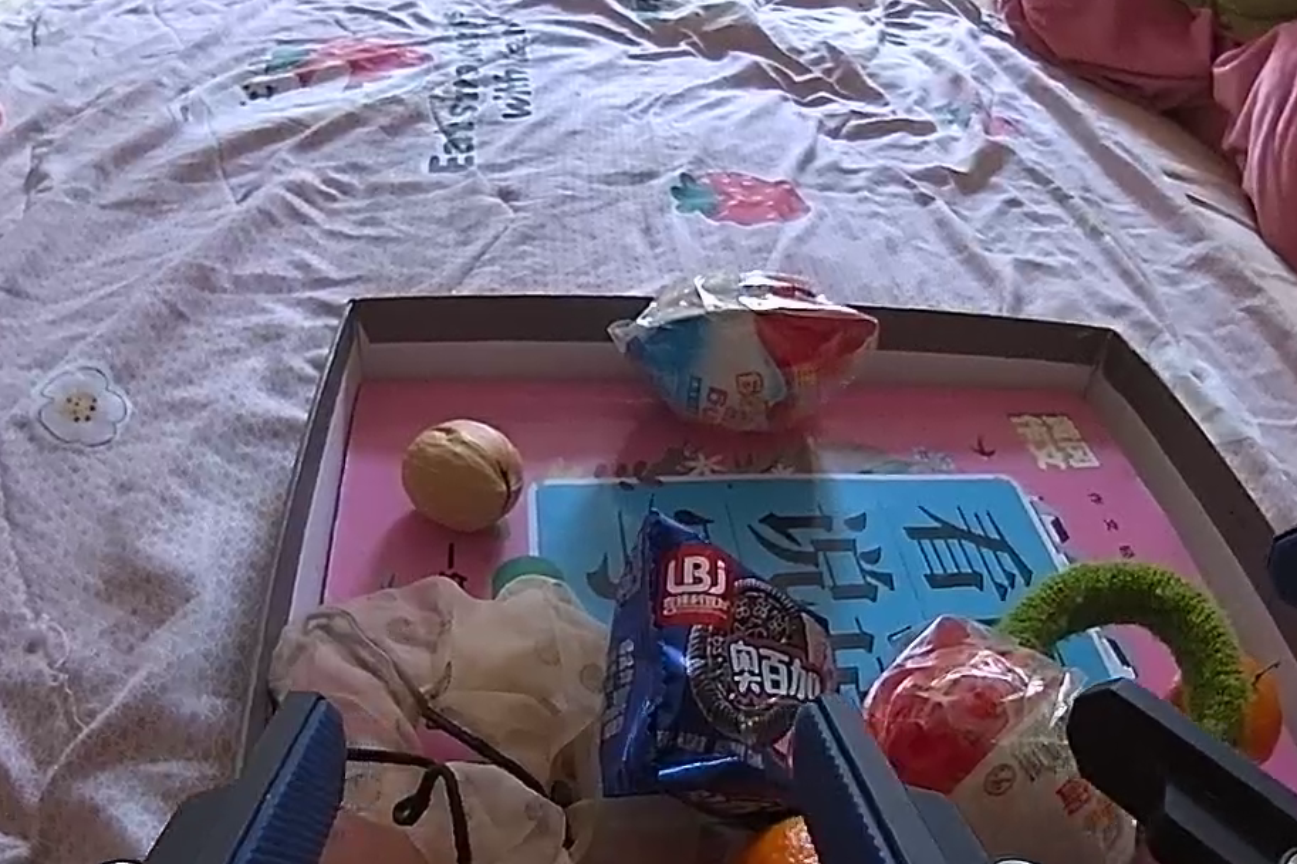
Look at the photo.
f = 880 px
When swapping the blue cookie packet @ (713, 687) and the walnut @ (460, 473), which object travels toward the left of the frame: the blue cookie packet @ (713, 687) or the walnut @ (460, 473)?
the blue cookie packet
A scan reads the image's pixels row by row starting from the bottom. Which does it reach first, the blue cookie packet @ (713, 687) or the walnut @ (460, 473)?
the blue cookie packet
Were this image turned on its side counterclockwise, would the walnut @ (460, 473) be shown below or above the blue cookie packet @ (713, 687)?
below
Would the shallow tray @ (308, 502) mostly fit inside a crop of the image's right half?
no
